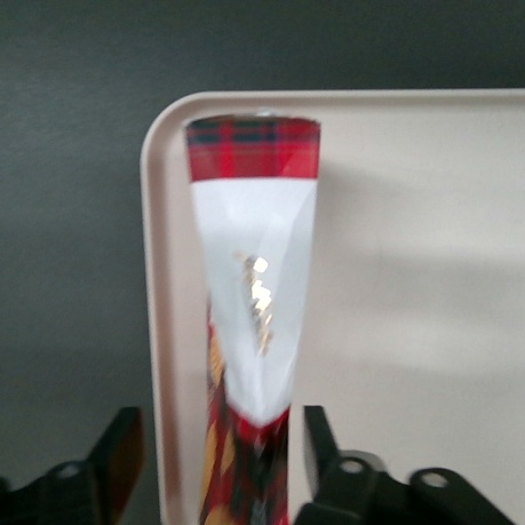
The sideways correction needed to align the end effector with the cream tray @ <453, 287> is 12 cm to the right.
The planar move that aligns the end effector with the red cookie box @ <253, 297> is 1 cm to the right and 5 cm up.
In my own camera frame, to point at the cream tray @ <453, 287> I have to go up.
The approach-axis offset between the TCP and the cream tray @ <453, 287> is 8 cm.
